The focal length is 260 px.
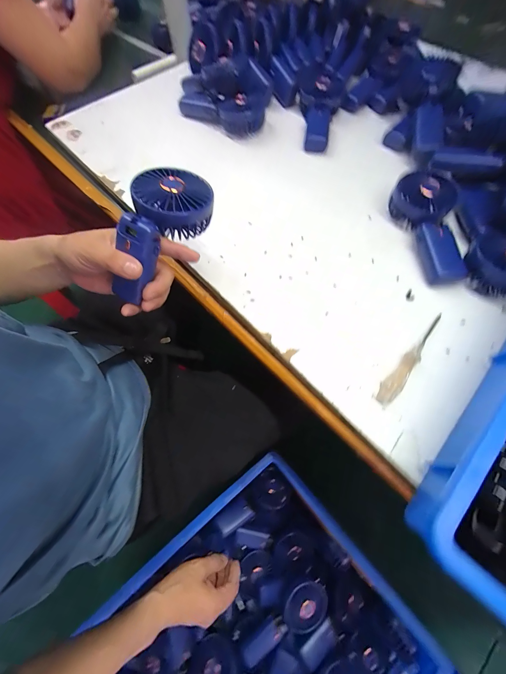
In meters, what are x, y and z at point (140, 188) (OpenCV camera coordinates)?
(-0.119, -0.156, 0.271)

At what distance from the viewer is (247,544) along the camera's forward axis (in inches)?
23.10

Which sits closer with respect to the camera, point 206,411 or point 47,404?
point 47,404

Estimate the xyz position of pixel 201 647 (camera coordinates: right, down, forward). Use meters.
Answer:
(-0.100, 0.608, 0.504)

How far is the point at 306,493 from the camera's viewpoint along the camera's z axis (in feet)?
1.87

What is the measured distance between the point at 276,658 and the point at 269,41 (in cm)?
123.3

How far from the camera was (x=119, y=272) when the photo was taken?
0.26m

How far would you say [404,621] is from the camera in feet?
1.62

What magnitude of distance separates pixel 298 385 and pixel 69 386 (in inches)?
10.82

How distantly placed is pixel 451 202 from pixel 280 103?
1.383 feet

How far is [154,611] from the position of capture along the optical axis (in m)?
0.34

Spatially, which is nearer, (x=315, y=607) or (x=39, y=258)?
(x=39, y=258)

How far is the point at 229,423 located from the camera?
450 millimetres

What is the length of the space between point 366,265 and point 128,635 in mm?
569

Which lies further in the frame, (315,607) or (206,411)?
(315,607)

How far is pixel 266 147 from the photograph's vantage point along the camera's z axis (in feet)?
1.70

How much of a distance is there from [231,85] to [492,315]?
58.3 centimetres

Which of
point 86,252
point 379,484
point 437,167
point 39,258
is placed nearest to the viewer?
point 86,252

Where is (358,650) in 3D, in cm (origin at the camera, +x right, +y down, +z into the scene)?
(21.5, 63.9, 52.6)

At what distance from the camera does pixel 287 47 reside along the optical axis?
1.758ft

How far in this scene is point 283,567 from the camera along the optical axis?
588mm

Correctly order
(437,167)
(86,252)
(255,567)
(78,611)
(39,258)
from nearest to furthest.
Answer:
(86,252), (39,258), (437,167), (78,611), (255,567)

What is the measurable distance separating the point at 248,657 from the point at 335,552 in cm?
24.1
